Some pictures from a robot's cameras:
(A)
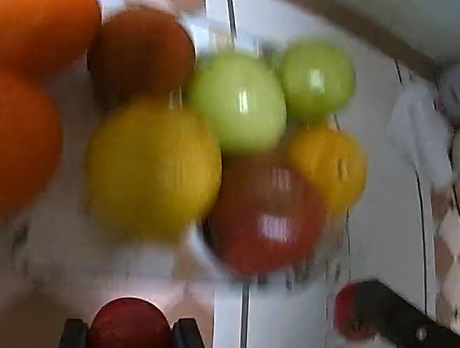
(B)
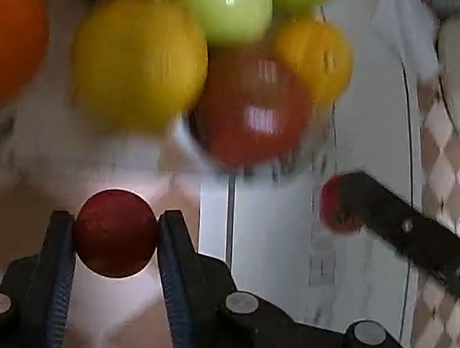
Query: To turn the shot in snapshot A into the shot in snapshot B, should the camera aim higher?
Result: No
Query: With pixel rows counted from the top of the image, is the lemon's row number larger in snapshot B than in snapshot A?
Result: No
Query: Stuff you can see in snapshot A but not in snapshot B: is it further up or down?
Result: Up
